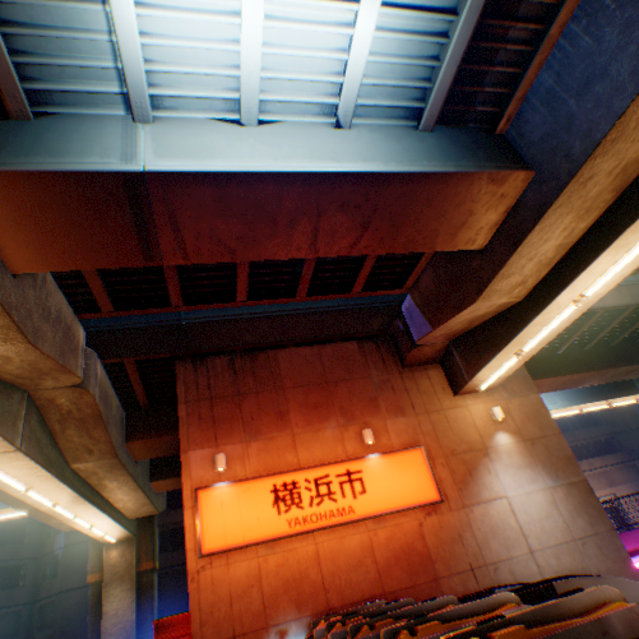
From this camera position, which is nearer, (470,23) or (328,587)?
(470,23)

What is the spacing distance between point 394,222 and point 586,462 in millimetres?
44946

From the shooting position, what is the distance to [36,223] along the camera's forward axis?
6538 millimetres

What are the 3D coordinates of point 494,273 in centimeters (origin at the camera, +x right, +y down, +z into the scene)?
(398, -103, 943)

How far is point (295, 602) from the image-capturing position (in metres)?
9.64

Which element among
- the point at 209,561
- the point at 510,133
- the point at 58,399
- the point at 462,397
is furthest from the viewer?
the point at 462,397

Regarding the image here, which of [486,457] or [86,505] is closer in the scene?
[486,457]

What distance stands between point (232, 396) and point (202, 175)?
24.9 ft

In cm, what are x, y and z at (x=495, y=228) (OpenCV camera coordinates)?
(397, -203, 938)

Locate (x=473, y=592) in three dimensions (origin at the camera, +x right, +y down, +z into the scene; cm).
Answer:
(322, 572, 834)

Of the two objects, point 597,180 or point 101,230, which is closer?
point 101,230

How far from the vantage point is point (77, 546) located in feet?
96.6

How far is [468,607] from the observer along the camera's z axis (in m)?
5.11

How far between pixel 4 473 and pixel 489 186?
13744 millimetres

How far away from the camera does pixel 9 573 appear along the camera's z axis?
29235 millimetres

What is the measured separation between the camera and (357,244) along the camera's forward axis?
872cm

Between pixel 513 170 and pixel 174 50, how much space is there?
251 inches

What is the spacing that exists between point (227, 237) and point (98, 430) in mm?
8248

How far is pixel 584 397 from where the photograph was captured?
2610 cm

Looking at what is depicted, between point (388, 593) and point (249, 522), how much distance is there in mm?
3966

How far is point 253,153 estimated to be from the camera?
698 centimetres

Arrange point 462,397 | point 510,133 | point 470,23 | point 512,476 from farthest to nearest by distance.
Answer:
point 462,397
point 512,476
point 510,133
point 470,23

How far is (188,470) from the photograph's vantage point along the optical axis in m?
11.0
